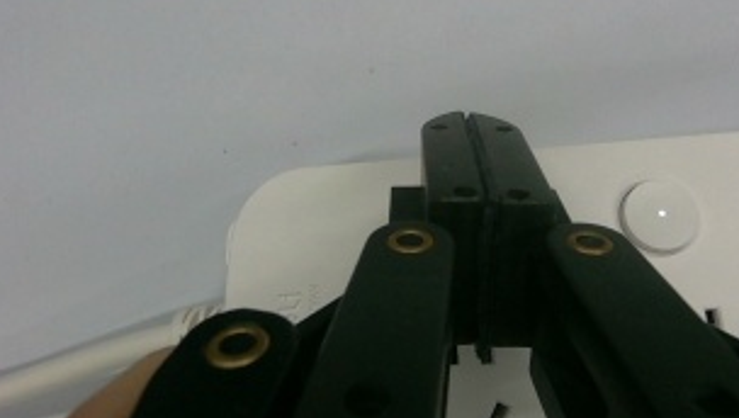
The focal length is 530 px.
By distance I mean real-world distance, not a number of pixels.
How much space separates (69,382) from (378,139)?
0.107 meters

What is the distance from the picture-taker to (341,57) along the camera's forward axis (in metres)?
0.170

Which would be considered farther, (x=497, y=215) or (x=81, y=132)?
(x=81, y=132)

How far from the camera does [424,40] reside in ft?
0.543

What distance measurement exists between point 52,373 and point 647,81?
186 mm

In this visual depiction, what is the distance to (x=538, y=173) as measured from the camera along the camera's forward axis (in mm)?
91

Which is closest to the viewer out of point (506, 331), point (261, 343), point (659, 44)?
point (261, 343)

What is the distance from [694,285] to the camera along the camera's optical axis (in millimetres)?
99

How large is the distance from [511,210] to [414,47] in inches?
3.88

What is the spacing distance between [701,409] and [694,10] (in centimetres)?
14.5

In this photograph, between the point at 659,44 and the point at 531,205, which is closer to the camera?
the point at 531,205

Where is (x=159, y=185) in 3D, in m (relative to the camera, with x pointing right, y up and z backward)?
(-0.064, 0.007, -0.169)

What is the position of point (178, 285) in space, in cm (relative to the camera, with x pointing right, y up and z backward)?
(-5.4, -2.2, -15.8)

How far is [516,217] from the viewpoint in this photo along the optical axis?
0.270ft

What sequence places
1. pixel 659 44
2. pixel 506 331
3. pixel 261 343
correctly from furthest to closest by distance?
pixel 659 44, pixel 506 331, pixel 261 343

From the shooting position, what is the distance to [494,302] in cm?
8.7

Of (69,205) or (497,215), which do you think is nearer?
(497,215)

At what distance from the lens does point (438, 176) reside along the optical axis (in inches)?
3.67

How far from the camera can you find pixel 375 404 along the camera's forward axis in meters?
0.054

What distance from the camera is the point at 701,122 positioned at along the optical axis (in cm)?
14.0

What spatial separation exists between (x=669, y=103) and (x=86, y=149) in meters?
0.181

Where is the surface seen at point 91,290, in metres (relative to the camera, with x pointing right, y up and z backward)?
(-0.080, -0.023, -0.163)
